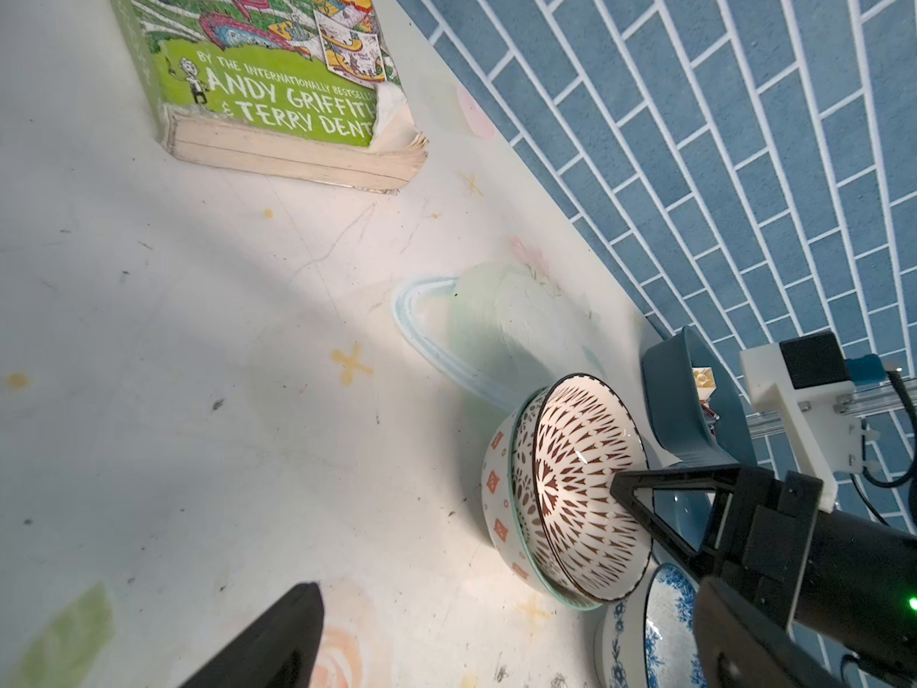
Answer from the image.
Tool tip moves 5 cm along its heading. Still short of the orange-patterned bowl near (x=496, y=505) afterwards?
Yep

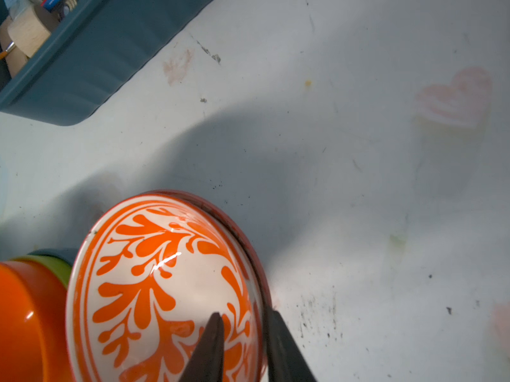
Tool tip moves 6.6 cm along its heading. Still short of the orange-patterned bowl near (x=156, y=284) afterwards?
Nope

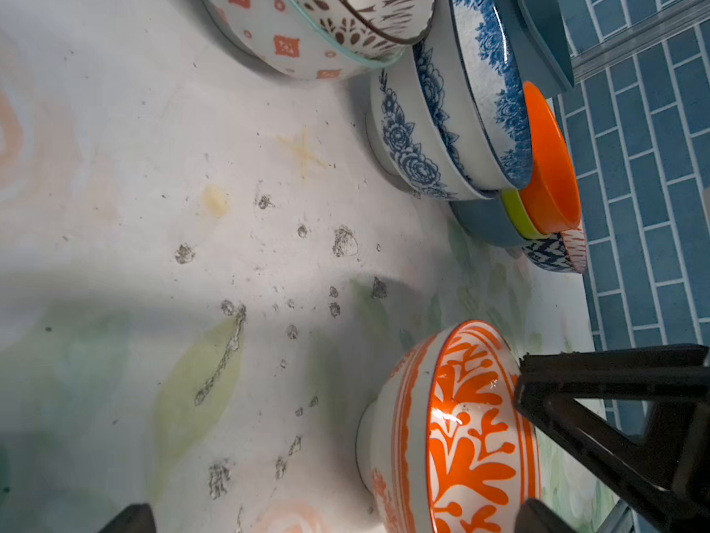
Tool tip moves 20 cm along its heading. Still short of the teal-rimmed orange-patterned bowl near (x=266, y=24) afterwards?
Nope

